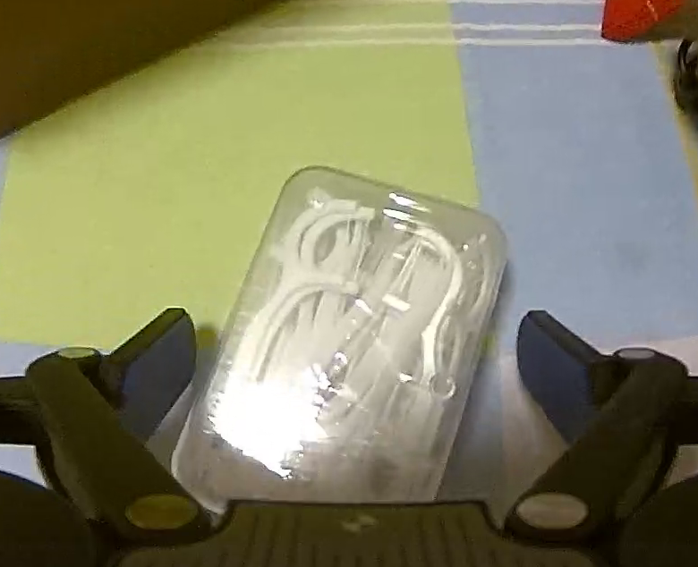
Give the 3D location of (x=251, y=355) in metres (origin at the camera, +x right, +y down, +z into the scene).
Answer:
(-0.021, 0.016, 0.142)

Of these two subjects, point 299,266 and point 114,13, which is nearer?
point 299,266

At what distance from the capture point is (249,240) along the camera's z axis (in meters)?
0.183

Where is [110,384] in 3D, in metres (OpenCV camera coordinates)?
(-0.041, 0.019, 0.111)

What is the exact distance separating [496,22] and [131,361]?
0.156 metres

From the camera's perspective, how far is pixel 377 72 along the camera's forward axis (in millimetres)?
197

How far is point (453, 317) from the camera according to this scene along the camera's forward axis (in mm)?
141

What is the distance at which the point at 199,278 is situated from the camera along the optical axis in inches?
7.10

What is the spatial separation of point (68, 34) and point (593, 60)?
0.163 metres

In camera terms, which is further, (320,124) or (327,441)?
(320,124)

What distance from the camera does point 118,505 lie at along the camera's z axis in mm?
67

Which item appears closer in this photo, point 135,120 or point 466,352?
point 466,352

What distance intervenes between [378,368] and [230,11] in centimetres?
12.7

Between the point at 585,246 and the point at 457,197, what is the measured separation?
0.128ft

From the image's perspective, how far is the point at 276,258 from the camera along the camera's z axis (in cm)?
14.4

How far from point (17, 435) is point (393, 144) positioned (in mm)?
134

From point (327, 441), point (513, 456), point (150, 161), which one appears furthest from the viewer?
point (150, 161)

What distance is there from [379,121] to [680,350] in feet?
0.361

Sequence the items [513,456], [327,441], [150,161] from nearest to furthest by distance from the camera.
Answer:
[327,441]
[513,456]
[150,161]

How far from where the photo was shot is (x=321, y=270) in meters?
0.142

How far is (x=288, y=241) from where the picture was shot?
0.144 metres

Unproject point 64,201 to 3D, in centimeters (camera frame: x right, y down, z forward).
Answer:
(-8.6, -2.2, 18.8)

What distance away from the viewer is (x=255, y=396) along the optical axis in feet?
0.462
